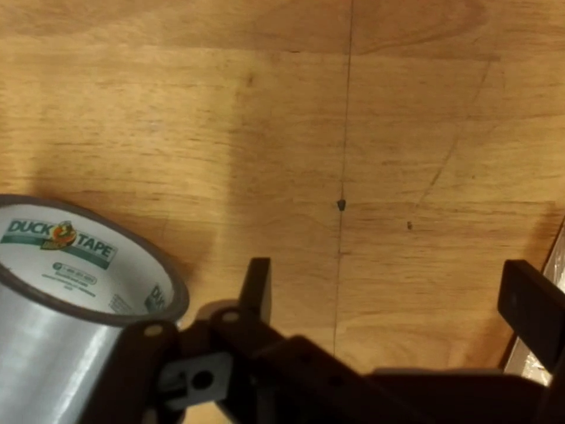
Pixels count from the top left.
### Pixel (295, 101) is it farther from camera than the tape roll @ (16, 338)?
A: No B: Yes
B: Yes

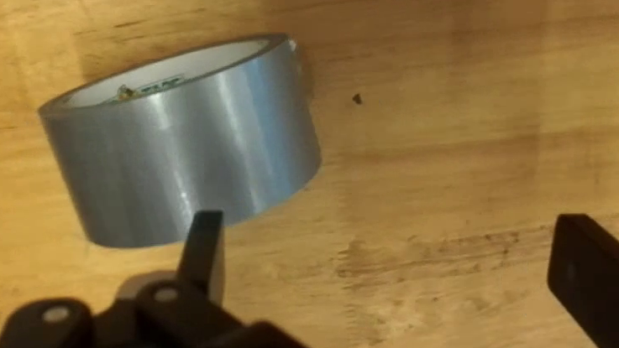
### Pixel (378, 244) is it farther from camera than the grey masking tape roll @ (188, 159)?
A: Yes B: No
A: Yes

